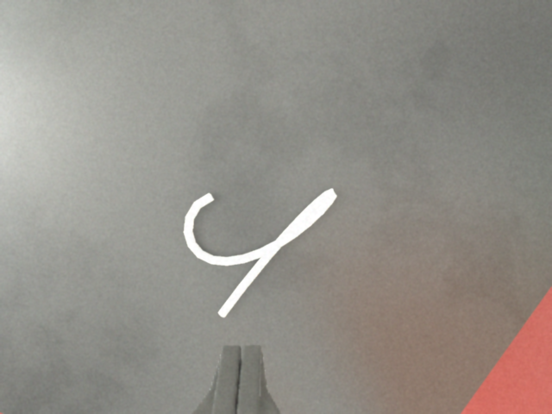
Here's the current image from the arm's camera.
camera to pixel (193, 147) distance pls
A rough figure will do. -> Roughly 29 cm from the viewpoint.
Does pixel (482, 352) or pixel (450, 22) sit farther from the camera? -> Pixel (482, 352) sits farther back.
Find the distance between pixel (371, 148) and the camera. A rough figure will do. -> It's 30 cm away.
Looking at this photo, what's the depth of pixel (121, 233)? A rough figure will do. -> Roughly 29 cm from the viewpoint.
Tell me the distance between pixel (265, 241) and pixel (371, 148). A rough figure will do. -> Approximately 11 cm.
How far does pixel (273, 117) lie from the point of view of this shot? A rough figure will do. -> Maybe 29 cm.
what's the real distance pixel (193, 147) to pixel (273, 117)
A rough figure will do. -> ~7 cm
